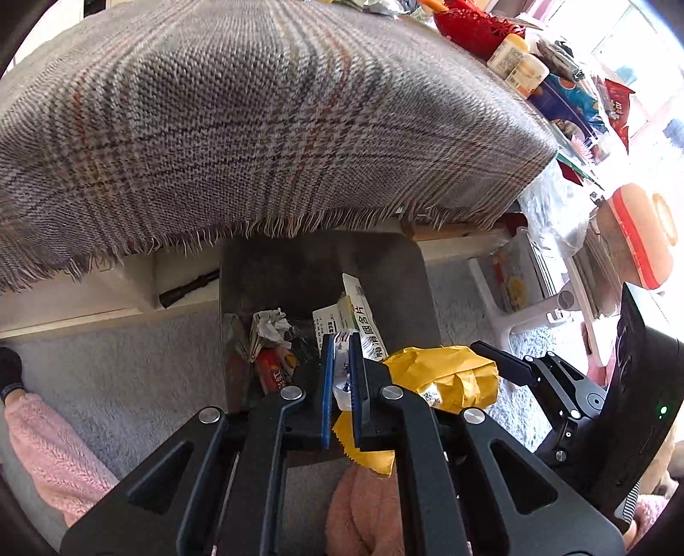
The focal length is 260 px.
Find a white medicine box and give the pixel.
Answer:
[359, 317]

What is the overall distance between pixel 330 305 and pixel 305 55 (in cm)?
17.1

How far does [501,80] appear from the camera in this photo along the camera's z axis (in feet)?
0.734

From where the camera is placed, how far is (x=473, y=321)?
21.43 inches

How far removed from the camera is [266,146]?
0.120 metres

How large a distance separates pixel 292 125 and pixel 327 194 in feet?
0.239

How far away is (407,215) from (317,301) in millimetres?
127

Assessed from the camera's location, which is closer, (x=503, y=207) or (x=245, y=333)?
(x=245, y=333)

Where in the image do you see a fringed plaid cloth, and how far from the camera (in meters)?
[257,128], 0.107 meters

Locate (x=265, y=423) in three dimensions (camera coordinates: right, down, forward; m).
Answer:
(-0.021, 0.041, 0.062)

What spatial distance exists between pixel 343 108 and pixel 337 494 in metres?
0.461

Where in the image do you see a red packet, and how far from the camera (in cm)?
[276,368], 17.3 cm

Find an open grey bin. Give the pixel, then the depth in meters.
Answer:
(299, 265), 0.212 meters

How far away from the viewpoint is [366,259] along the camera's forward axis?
235mm

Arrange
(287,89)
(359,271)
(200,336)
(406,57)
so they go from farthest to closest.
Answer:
(200,336) > (359,271) > (406,57) > (287,89)

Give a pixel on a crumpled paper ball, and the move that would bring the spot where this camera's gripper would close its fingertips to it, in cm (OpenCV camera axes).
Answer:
[272,325], offset (-5.0, 0.1, 5.1)

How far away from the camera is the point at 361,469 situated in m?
0.306

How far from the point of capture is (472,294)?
0.574 metres

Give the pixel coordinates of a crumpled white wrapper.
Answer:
[342,379]

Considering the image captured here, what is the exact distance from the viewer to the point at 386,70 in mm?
99

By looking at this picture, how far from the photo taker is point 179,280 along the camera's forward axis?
330mm

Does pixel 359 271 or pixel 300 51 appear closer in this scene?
pixel 300 51

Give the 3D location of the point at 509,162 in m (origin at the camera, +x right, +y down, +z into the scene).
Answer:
(0.158, -0.107, 0.195)
